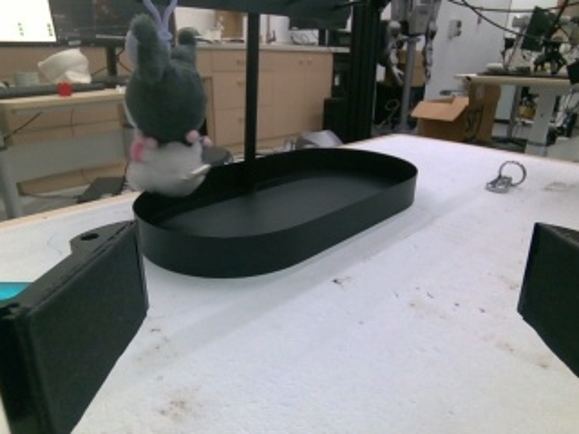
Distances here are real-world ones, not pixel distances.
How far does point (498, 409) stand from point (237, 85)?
298.4 centimetres

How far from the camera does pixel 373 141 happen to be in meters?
0.68

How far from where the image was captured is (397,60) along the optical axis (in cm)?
327.3

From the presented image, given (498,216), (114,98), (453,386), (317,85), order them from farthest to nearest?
(317,85) → (114,98) → (498,216) → (453,386)

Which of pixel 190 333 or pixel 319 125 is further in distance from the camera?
pixel 319 125

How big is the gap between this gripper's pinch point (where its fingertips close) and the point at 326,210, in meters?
0.26

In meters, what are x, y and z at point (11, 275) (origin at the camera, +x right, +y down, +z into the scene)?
(-0.183, 0.039, 0.258)

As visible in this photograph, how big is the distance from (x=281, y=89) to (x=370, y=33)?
1353mm

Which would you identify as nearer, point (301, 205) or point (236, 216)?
point (236, 216)

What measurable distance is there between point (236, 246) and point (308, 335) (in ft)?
0.25

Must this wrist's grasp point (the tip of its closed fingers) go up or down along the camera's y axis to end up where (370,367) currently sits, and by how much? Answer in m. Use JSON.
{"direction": "down", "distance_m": 0.065}

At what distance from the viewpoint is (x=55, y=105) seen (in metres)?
1.24

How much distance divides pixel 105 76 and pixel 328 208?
5.927ft

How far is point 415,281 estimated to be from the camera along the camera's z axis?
0.26 metres

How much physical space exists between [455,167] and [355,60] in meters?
1.60

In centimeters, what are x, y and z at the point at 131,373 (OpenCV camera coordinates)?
(-7.3, 7.2, 18.1)

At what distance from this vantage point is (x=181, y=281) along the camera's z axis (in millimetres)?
256

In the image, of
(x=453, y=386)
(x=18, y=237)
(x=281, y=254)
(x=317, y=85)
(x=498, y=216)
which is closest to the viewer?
(x=453, y=386)

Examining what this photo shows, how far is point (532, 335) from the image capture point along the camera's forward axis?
21.0 cm

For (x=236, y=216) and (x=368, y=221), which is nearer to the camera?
(x=368, y=221)

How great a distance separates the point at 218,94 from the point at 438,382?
2888mm

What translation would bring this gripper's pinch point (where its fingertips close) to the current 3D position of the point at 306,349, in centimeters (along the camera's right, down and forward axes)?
(-0.2, 6.0, 8.4)

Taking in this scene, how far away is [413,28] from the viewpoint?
118.03 inches

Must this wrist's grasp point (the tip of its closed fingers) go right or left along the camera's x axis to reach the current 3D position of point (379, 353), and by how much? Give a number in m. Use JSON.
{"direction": "right", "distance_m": 0.034}

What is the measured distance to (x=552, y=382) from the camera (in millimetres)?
179

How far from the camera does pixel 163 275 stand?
26.2 centimetres

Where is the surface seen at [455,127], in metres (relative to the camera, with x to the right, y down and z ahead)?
(0.920, -0.498, 2.168)
